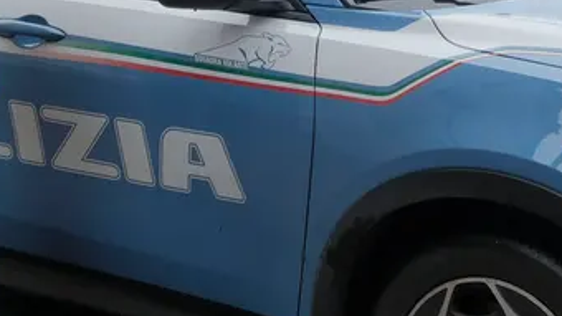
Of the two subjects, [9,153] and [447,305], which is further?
[9,153]

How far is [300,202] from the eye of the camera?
382cm

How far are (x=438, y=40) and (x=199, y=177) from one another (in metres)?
0.68

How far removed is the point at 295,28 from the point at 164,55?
35 centimetres

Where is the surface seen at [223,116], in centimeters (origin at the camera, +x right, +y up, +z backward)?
(-13, 10, -392)

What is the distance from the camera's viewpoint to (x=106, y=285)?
4250 millimetres

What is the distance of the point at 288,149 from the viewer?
150 inches

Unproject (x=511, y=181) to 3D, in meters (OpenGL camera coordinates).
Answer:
(0.47, -0.05, -3.43)

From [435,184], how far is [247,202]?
543mm

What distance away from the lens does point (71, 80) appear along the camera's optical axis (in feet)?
13.8

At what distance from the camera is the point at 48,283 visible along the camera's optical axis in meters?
4.36

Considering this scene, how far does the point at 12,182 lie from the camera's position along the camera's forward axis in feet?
14.3

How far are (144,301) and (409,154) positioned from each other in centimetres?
91

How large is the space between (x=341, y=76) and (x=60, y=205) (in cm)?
91

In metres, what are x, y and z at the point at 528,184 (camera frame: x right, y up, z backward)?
(0.50, -0.05, -3.41)

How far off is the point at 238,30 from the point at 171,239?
532mm

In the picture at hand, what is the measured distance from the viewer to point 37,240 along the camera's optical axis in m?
4.36

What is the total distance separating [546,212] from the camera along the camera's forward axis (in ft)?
11.1

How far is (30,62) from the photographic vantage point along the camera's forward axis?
429 cm

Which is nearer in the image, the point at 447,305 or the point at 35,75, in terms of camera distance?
the point at 447,305
